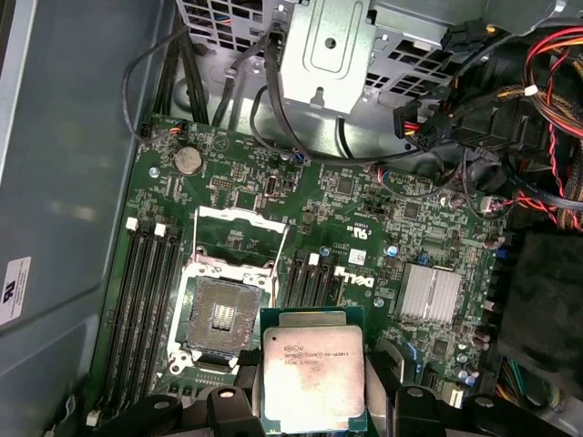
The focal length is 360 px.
Identify the one closer to the camera: the finned heatsink at column 430, row 294 or the metal drive cage at column 322, row 50.
Going with the metal drive cage.
Can you estimate how far pixel column 373, row 386 is from pixel column 15, row 133 (cm)?
About 16.8 centimeters.
From the camera, how far is the cpu cover at column 244, row 216 (cm)?
Its depth is about 28.1 centimeters.
Roughly how far is the metal drive cage at column 322, row 50 from the cpu cover at column 244, row 216 in the actual scene (cm)?
The distance is about 13.4 centimeters.
From pixel column 344, row 417, how far is the finned heatsink at column 430, row 294 (cm)?
Roughly 17.0 centimeters.
